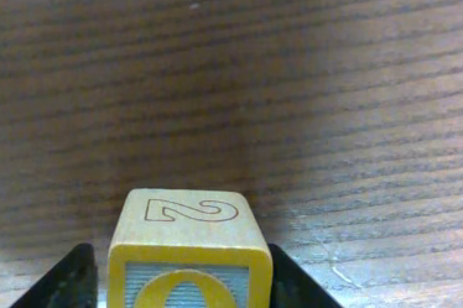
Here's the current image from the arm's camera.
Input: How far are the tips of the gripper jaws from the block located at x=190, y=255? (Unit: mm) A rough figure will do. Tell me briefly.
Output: approx 25 millimetres
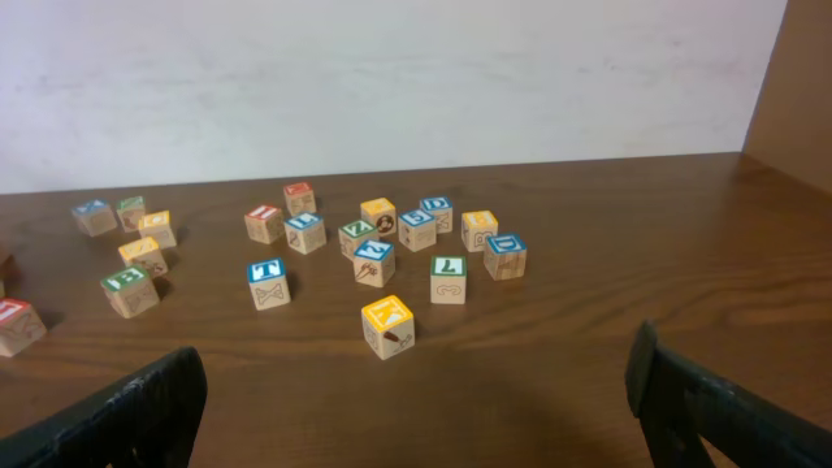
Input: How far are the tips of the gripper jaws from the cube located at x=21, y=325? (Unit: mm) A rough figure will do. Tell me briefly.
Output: approx 388 millimetres
